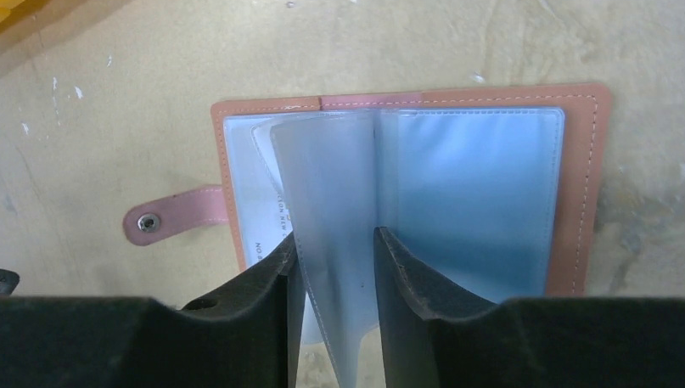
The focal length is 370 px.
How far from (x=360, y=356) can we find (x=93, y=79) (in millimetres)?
213

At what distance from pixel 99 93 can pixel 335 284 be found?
7.00 inches

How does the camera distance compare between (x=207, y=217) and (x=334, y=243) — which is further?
(x=207, y=217)

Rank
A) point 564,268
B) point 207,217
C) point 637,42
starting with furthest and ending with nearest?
point 207,217 → point 564,268 → point 637,42

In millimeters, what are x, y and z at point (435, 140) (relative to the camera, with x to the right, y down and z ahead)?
(35, -20, 137)

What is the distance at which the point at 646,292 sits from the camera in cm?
12.6

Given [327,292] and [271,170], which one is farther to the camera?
[271,170]

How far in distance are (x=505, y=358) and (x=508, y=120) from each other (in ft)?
0.352

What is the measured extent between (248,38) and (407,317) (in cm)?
13.9

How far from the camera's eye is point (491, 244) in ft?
0.459

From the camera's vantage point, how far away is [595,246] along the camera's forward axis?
129 mm

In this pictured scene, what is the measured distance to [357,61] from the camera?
14.4 centimetres

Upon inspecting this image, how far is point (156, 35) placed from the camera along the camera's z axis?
0.181 metres

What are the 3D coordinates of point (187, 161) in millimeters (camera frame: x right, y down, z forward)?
(-83, -17, 198)

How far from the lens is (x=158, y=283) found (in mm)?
244

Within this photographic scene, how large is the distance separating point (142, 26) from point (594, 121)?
0.202 metres

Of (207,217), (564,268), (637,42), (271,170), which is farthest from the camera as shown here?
(207,217)

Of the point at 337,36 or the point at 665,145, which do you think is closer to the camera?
the point at 665,145

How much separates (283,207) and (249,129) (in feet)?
0.128

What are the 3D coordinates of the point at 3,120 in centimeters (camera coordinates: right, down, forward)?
(-23.9, -5.2, 26.0)

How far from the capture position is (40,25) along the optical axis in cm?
21.3

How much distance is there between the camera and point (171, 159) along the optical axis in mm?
203

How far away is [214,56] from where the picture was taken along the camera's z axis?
0.560 ft
